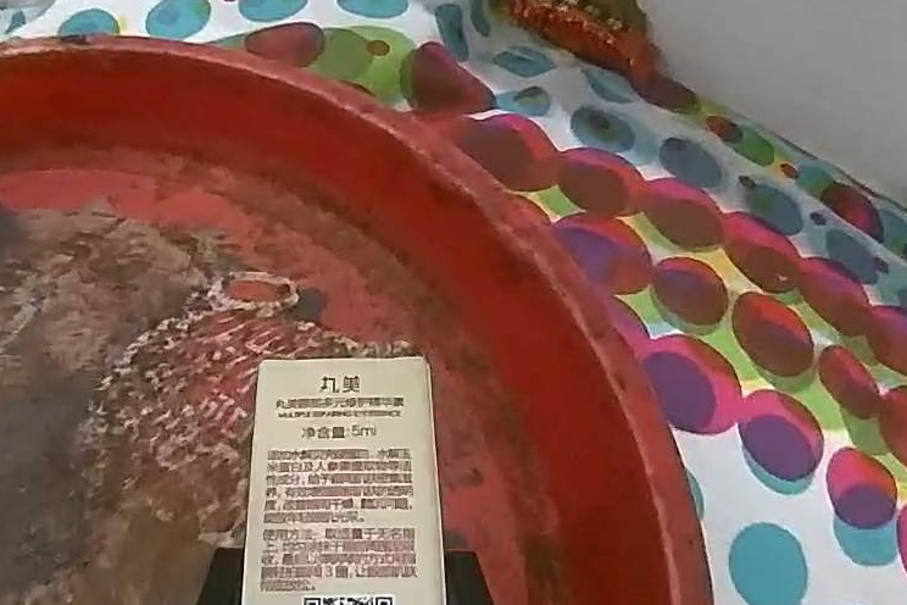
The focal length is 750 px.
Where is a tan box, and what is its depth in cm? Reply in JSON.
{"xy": [341, 547], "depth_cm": 10.5}
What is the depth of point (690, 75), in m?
0.272
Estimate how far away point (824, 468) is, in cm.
17.6
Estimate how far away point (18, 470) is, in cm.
17.1
